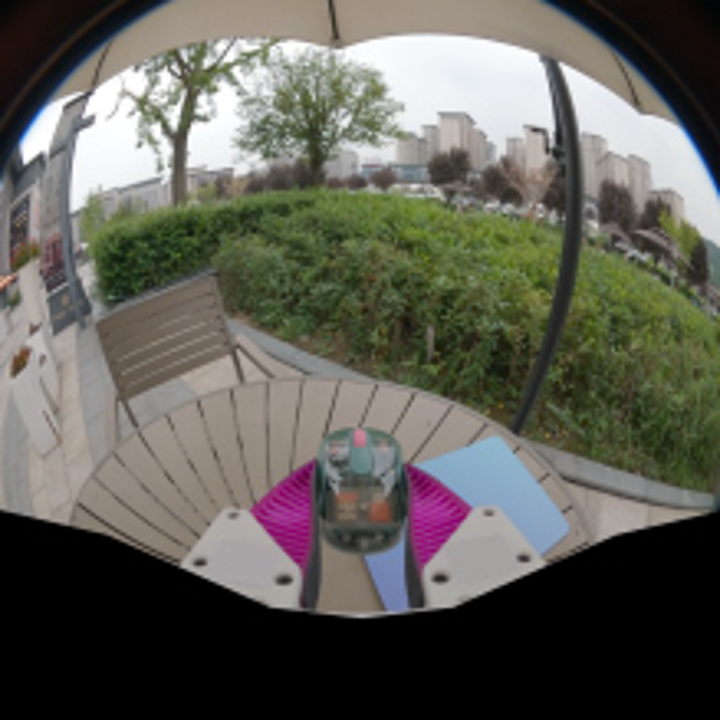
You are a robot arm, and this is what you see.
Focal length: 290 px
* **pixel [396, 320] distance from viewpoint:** 1.7 metres.
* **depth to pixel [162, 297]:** 0.8 metres.
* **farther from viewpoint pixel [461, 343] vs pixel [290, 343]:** Pixel [290, 343].
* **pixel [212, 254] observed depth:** 2.9 metres.
